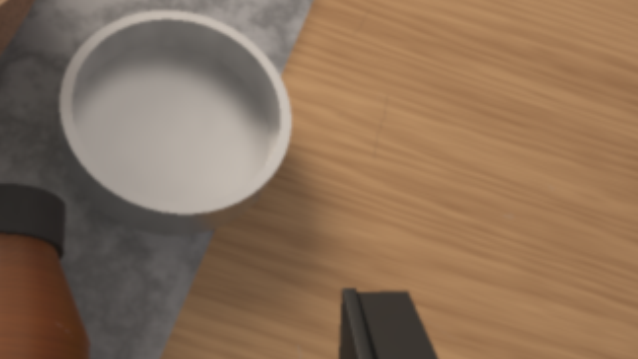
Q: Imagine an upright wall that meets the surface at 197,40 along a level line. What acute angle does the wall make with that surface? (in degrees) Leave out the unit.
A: 1
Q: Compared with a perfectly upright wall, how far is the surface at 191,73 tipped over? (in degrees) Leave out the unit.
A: 90
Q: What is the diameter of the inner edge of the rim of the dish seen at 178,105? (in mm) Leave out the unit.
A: 65
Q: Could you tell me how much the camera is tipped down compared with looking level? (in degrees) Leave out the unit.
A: 59
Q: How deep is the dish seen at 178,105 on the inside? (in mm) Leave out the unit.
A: 16
